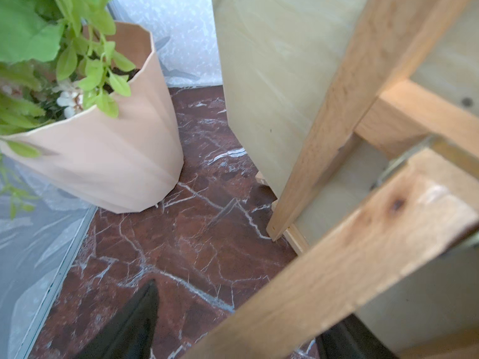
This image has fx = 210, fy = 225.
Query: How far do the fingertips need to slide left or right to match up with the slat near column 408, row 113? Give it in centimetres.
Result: right: 5.3 cm
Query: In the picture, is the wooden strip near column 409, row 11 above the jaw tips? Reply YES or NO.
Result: YES
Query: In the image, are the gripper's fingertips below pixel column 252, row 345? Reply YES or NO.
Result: NO
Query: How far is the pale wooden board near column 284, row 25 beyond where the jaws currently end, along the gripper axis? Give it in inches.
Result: 3.1 in
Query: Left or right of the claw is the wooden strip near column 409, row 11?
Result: right
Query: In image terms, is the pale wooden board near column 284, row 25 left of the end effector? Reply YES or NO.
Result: NO
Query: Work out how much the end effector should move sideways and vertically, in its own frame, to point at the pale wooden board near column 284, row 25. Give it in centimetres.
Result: right: 2.8 cm, up: 10.2 cm
